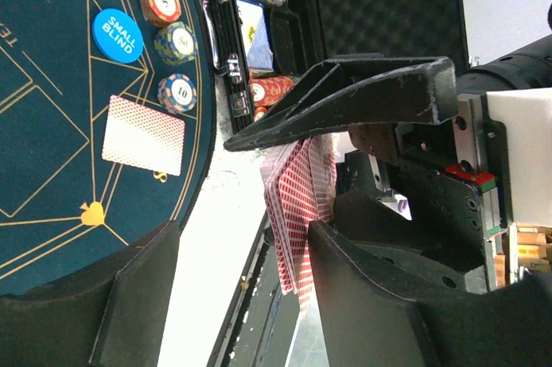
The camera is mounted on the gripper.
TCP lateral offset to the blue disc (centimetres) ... 12.4 left
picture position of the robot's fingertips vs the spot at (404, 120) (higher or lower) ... lower
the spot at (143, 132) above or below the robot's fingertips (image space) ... above
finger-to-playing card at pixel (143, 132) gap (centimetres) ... 23.1
